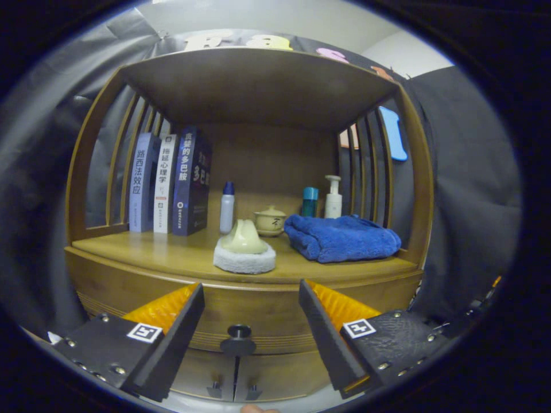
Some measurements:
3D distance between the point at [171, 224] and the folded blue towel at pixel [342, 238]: 34.3 cm
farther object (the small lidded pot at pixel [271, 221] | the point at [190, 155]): the small lidded pot at pixel [271, 221]
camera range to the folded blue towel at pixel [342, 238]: 25.4 cm
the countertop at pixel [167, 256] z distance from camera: 21.1 cm
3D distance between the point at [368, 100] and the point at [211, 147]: 45.5 cm
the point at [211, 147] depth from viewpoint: 50.5 cm
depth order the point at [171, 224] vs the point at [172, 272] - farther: the point at [171, 224]
